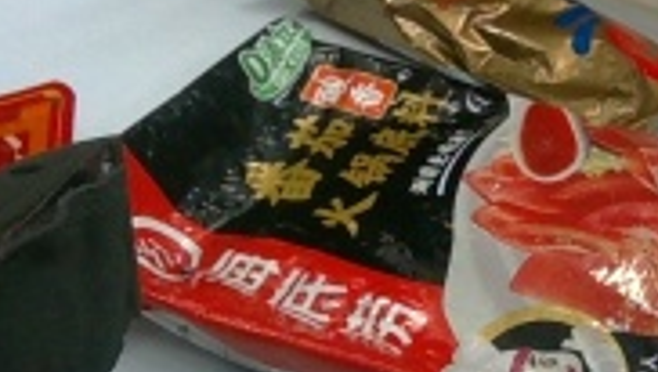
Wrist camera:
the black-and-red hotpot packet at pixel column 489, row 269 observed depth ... 202 millimeters
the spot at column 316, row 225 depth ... 228 millimeters
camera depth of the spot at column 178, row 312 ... 197 millimeters
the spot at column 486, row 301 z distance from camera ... 195 millimeters
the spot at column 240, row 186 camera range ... 249 millimeters
